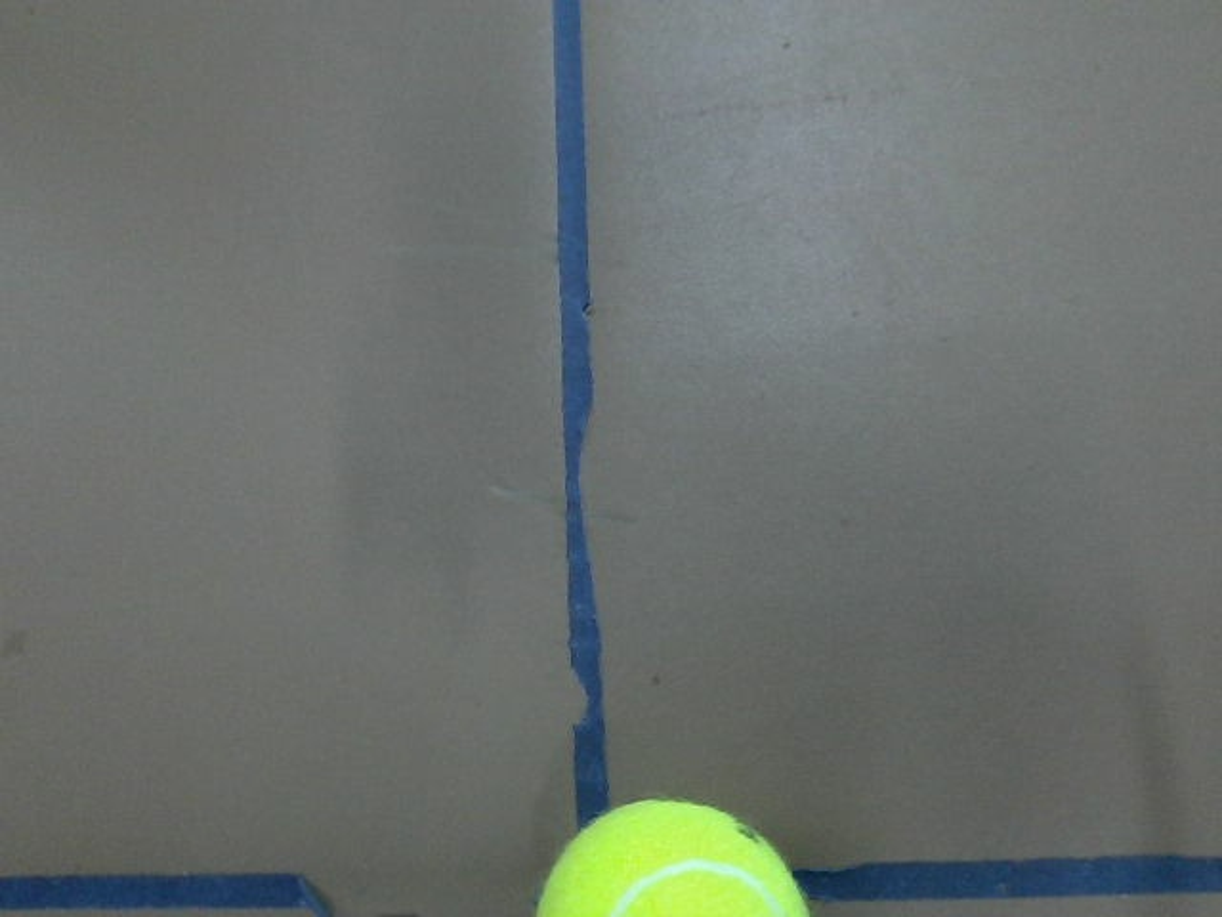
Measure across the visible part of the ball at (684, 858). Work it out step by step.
Physical size ≈ 5.4 cm
Opposite edges: (560, 858), (781, 858)
Apparent size = 781 − 560 = 221 px
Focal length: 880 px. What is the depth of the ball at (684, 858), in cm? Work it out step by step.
Depth = focal length × physical size / apparent size = 880 × 5.4 / 221 = 21.5 cm
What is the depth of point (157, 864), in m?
0.275
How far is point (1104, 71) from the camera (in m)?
0.286
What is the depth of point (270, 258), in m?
0.311
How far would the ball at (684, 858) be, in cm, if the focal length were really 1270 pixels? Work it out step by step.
Depth = focal length × physical size / apparent size = 1270 × 5.4 / 221 = 31.0 cm
